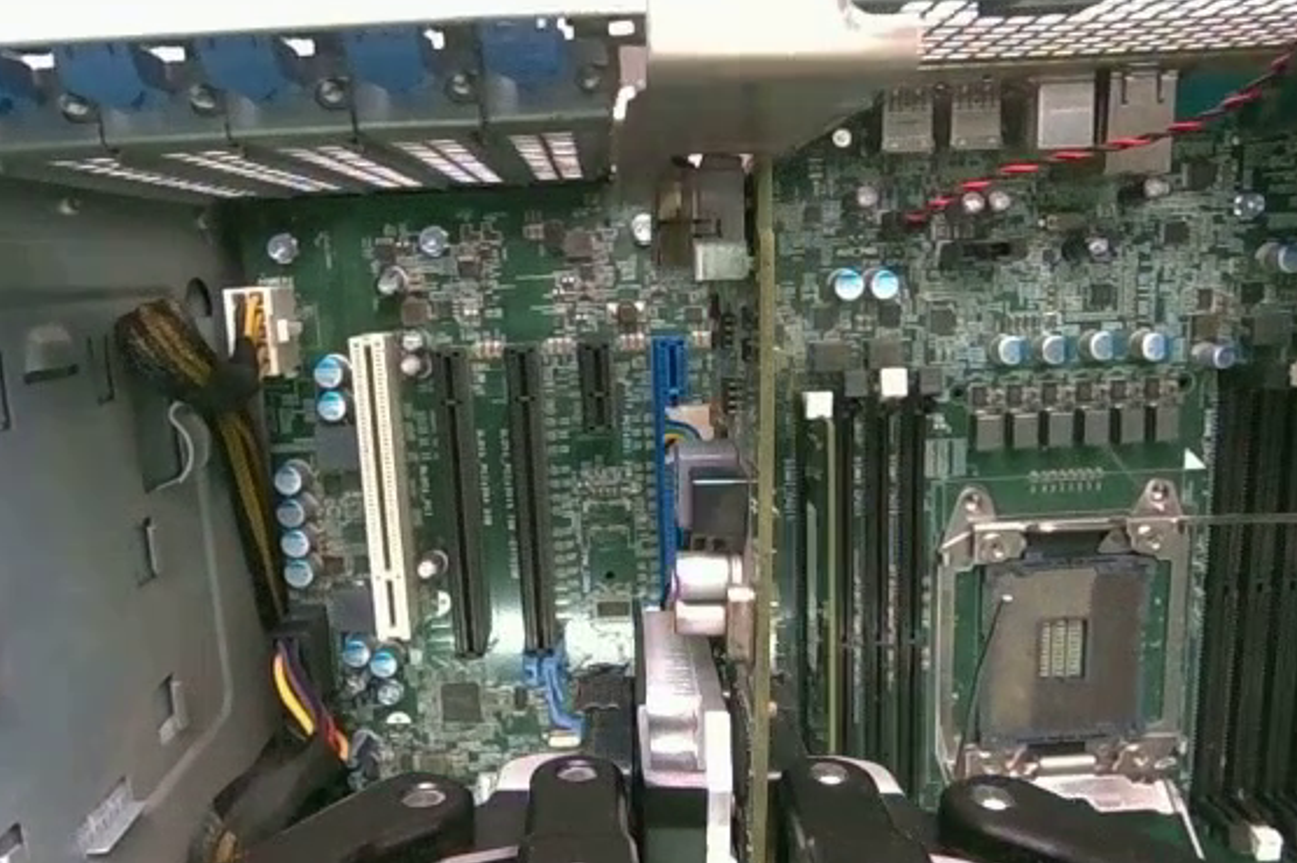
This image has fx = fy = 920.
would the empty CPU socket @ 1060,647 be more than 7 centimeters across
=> No
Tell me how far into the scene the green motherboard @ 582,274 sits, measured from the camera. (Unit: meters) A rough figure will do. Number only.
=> 0.26
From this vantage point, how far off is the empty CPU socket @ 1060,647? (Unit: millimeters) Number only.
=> 278
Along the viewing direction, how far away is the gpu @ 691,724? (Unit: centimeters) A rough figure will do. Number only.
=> 12
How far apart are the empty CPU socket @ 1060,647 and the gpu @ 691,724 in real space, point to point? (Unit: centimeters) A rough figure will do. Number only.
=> 20
